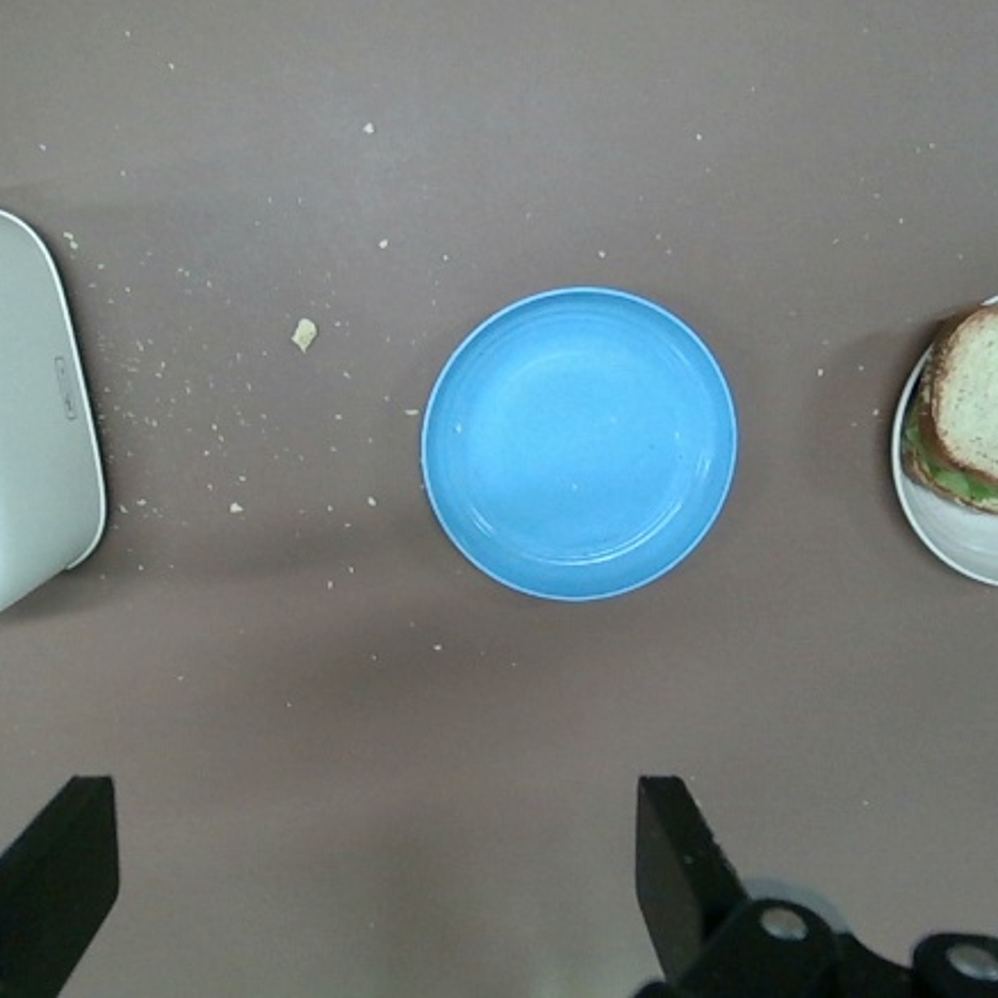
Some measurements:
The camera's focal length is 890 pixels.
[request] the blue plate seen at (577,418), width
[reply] 19.8 cm
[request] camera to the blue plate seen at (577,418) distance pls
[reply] 56.7 cm
